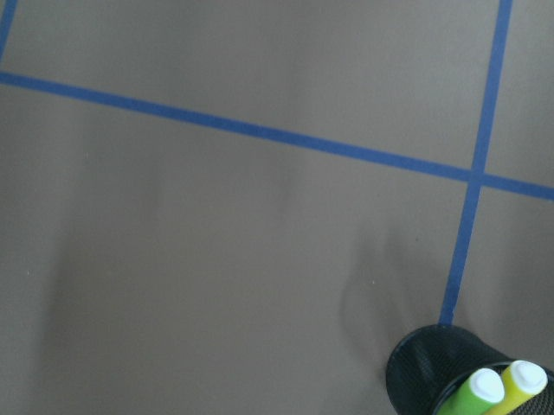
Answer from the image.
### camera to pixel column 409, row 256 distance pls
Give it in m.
0.308

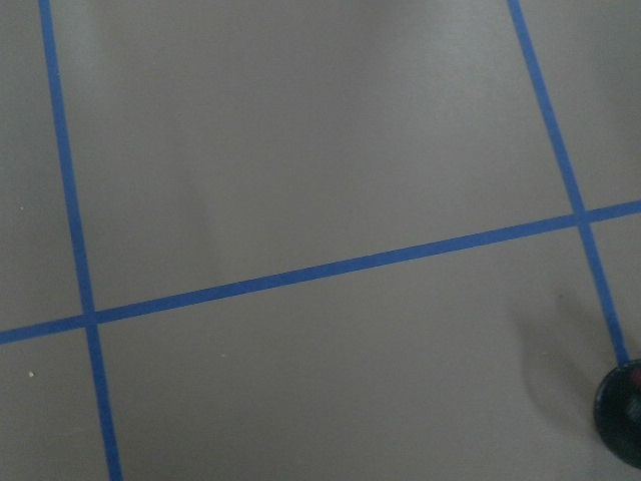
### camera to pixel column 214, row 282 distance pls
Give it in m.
0.374

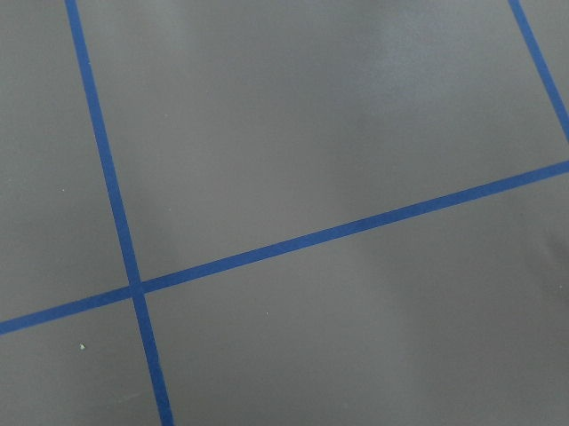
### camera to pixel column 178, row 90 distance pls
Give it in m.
0.371

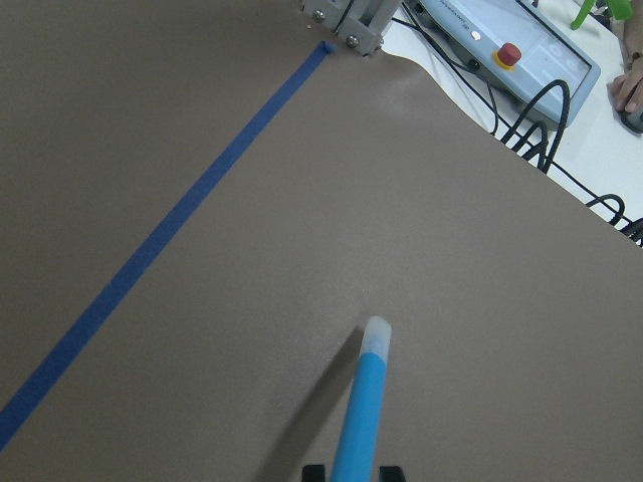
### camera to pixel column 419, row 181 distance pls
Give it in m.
0.354

